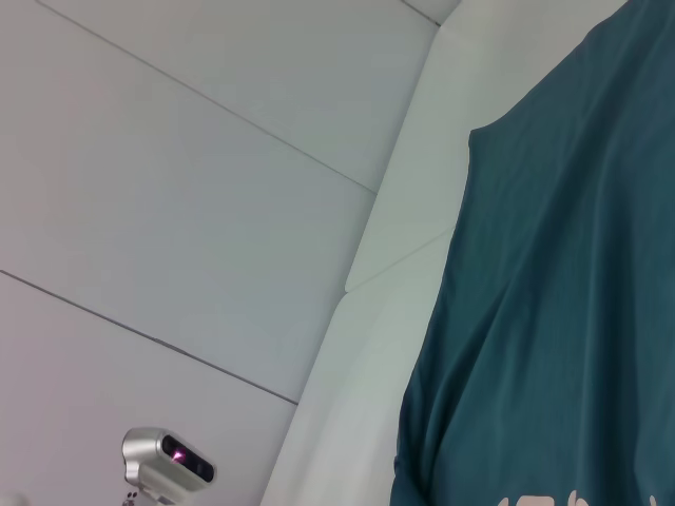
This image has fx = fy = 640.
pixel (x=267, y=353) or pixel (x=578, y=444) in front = pixel (x=578, y=444)
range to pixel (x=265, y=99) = 110 centimetres
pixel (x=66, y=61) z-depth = 99 centimetres
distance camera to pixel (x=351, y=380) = 80 centimetres
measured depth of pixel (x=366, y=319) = 86 centimetres
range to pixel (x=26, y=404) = 84 centimetres
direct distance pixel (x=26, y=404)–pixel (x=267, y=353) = 33 centimetres
